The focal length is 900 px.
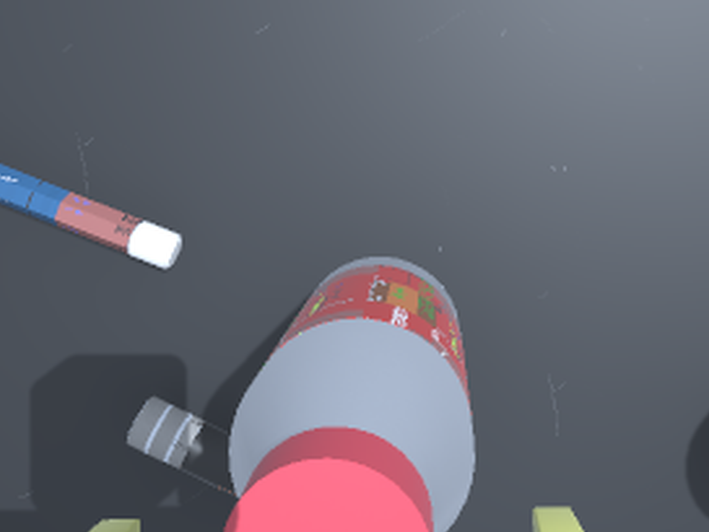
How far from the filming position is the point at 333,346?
0.165 metres

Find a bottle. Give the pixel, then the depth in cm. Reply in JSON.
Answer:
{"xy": [346, 478], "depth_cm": 13.0}

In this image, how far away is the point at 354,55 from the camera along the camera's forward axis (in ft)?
0.815

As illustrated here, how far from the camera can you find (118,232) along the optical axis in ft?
0.829

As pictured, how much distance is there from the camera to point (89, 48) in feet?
0.835

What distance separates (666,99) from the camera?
0.797 feet

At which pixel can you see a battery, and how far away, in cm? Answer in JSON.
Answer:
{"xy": [183, 442], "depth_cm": 25.6}

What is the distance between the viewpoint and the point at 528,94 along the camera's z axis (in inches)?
9.68
